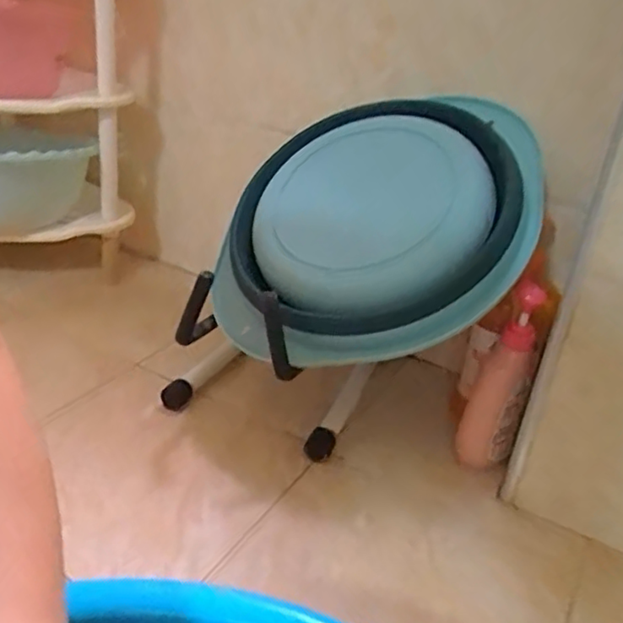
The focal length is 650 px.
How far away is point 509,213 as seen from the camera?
657 mm

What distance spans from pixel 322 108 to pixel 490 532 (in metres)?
0.60

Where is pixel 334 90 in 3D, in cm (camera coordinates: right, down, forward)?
(3.3, -31.1, 91.9)

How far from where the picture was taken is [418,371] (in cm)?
91.9

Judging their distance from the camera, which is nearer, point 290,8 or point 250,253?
point 250,253

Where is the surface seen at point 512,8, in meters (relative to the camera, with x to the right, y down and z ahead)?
(0.238, -0.358, 0.772)

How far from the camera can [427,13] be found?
827mm

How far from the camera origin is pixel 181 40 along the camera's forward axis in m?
1.02

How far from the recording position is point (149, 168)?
1124 mm

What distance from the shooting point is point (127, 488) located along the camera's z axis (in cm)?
68.4

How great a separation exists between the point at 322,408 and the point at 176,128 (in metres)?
0.55

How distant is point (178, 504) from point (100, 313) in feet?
1.43

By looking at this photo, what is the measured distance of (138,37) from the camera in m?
1.00

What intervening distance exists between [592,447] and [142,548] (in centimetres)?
45.7

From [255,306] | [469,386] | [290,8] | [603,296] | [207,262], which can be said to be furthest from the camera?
[207,262]

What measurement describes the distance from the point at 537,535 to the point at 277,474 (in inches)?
11.24

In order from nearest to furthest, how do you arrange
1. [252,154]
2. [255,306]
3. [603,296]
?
[603,296] < [255,306] < [252,154]

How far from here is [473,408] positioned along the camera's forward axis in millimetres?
790

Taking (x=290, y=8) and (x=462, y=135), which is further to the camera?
(x=290, y=8)

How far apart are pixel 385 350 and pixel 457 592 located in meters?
0.24

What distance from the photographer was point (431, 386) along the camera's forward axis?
870 millimetres

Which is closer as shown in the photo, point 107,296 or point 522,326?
point 522,326

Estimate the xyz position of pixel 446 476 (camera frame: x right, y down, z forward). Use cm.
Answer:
(15.7, 19.3, 76.1)
